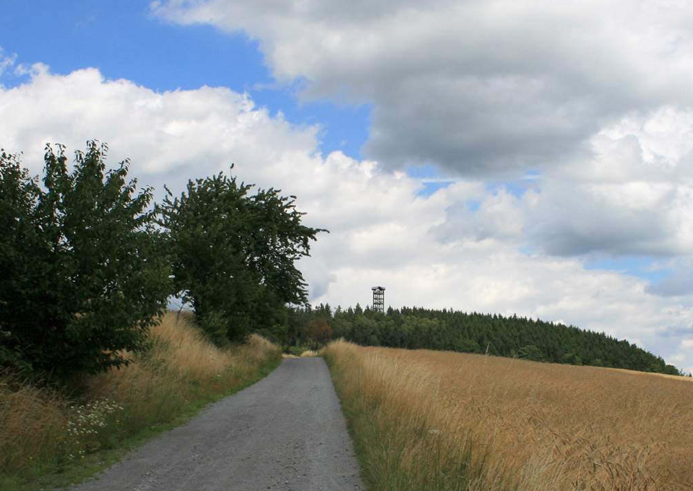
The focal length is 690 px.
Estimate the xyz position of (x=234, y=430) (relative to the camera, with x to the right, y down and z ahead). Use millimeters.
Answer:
(-2107, 3484, 12901)

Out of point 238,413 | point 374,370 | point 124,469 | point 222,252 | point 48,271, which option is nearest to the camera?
point 124,469

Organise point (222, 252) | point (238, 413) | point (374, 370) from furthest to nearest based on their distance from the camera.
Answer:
point (222, 252) → point (374, 370) → point (238, 413)

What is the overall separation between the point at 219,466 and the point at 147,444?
2.25 metres

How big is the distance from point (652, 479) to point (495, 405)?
22.7 feet

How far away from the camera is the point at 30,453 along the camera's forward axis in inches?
343

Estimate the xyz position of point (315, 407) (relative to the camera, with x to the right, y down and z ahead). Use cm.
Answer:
(-78, 412, 1738)

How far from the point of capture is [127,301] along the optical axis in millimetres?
11591

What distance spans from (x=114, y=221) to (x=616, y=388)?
15.7 m

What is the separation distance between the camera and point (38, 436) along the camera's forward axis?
9.07 m

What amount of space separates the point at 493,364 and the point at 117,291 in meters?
20.9

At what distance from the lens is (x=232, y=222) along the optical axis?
114 ft

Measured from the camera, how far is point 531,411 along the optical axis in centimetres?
1259

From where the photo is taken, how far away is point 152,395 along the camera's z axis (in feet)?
44.9

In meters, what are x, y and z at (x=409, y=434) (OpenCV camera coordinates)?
(0.89, 2.69, 9.65)

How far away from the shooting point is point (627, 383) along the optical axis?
24.3 metres

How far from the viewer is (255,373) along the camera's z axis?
29891 mm

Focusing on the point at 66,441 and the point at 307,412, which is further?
the point at 307,412

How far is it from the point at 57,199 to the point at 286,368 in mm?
26476

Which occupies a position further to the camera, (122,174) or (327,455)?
(122,174)

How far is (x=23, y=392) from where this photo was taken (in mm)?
9876

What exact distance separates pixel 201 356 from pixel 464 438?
51.6ft

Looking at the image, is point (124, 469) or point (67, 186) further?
point (67, 186)
